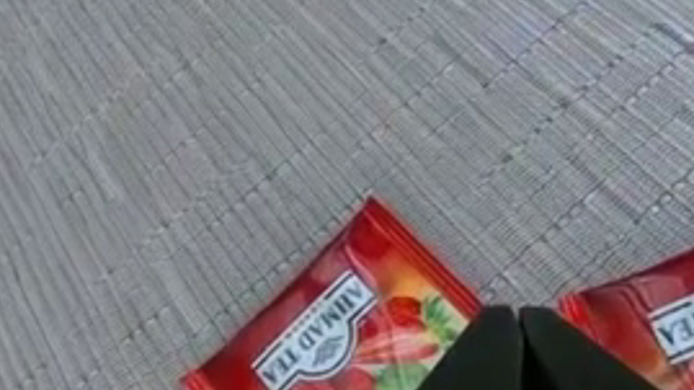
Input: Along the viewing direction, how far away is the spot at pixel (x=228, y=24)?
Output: 26.3 cm
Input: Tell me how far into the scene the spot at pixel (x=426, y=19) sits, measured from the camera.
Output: 23.2 cm
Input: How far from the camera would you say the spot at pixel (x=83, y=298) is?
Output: 23.7 cm
